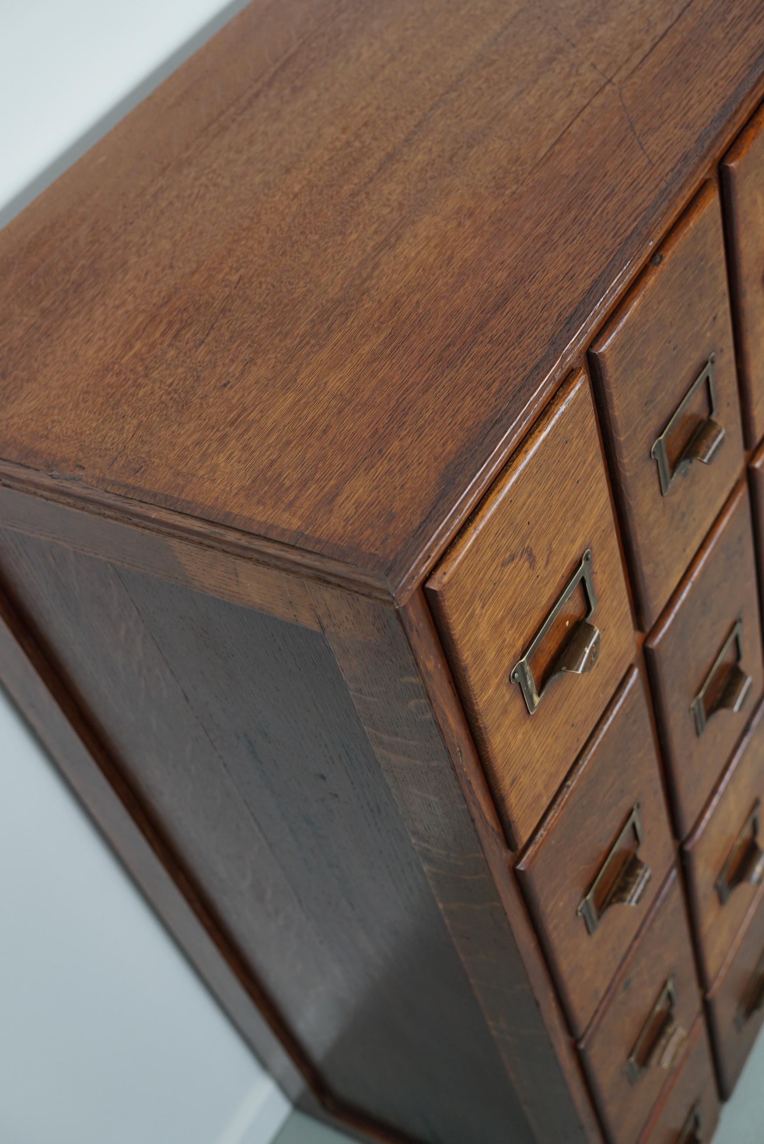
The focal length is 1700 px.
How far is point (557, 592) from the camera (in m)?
0.768
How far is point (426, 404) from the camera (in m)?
0.702
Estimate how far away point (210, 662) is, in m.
0.812
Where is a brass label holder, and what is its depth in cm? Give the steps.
Location: (574, 645)
Edges: (528, 714), (590, 549)
Apparent size = √((590 − 528)² + (714 − 549)²) = 176 px
Physical size ≈ 8.0 cm
Distance = focal length × physical size / apparent size = 1700 × 8.0 / 176 = 77.3 cm
